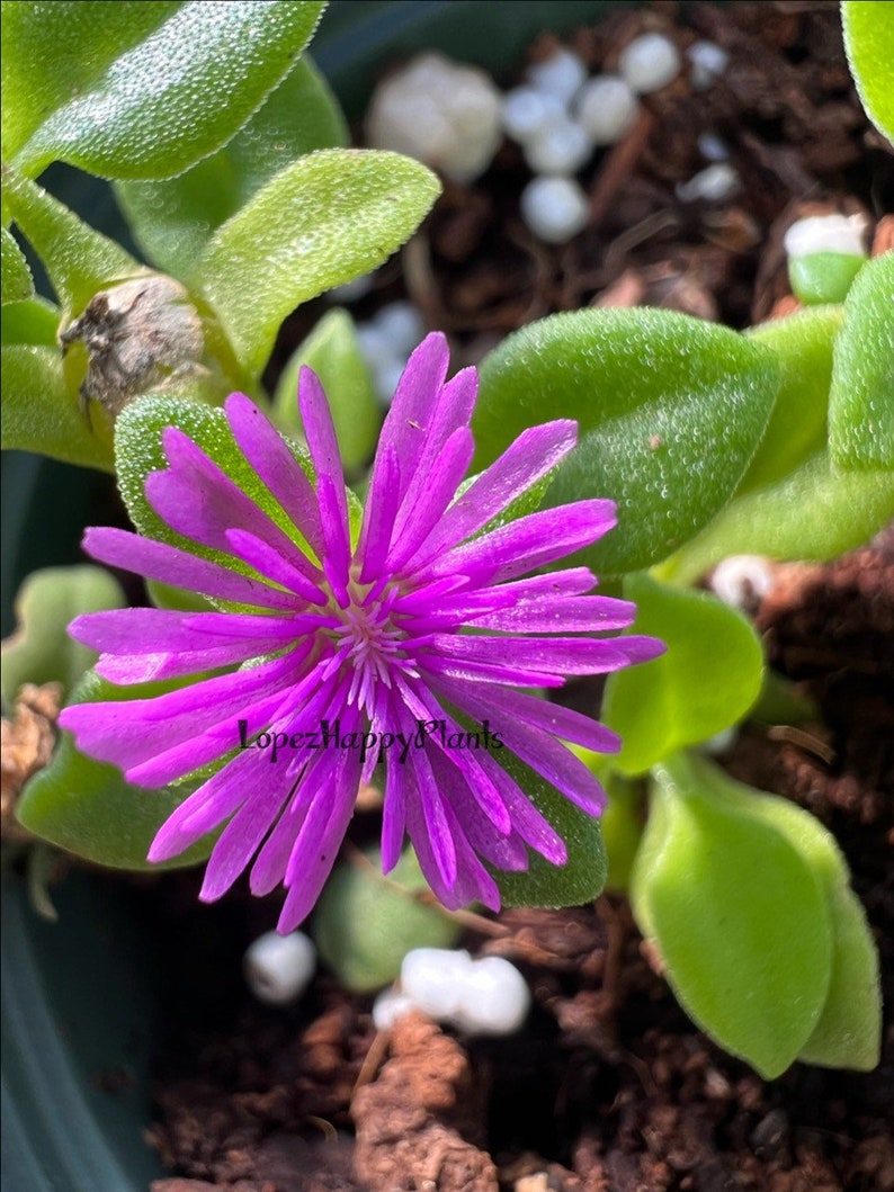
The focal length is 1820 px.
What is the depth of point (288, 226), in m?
0.056
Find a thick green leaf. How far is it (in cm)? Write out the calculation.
Pixel: (733, 916)
Edge pixels: (673, 760), (790, 1063)
Size in pixels = √((790 − 673)² + (1063 − 760)²) = 325 px
Real size ≈ 1.0 cm
Depth = focal length × real size ÷ size in pixels = 1820 × 1.0 ÷ 325 = 5.6 cm
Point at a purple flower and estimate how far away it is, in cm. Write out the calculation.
Pixel: (361, 648)
Edge pixels: (114, 763), (614, 520)
Size in pixels = √((614 − 114)² + (763 − 520)²) = 556 px
Real size ≈ 1.5 cm
Depth = focal length × real size ÷ size in pixels = 1820 × 1.5 ÷ 556 = 4.9 cm
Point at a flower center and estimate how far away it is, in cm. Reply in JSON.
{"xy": [369, 644], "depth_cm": 4.8}
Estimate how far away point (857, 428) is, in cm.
4.8
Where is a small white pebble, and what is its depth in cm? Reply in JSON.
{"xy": [438, 116], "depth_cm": 7.6}
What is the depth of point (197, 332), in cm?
5.7
